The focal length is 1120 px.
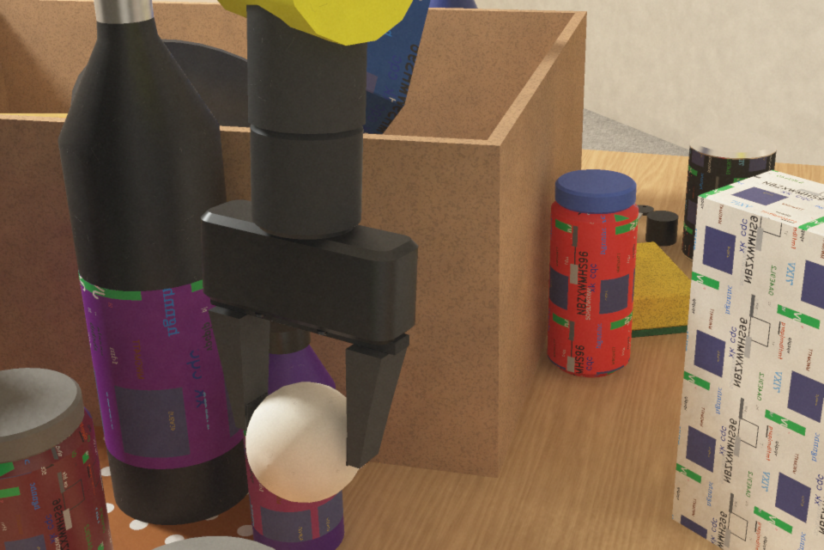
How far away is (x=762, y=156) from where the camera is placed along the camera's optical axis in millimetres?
961

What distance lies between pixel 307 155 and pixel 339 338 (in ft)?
0.282

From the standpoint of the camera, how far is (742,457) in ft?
2.006

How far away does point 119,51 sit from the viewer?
1.929ft

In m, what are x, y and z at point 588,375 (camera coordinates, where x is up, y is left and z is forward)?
(-0.074, -0.130, 0.826)

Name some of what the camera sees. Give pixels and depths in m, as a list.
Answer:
- cap (662, 228): 1.052 m
- bottle (150, 271): 0.611 m

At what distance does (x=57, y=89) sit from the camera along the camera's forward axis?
1.138 metres

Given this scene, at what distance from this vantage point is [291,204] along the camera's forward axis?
46.9cm

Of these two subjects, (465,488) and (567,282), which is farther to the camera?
(567,282)

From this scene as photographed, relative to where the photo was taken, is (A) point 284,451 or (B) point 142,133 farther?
(B) point 142,133

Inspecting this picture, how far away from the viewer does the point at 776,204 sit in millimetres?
571

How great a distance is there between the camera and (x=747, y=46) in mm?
3752

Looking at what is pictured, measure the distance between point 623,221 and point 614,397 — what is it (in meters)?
0.127

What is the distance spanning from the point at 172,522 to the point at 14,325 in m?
0.195

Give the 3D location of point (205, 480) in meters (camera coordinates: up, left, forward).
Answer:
(-0.123, 0.124, 0.672)

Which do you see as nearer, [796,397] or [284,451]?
[284,451]

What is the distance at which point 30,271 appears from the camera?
2.451 ft

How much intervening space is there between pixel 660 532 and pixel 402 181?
0.838 ft
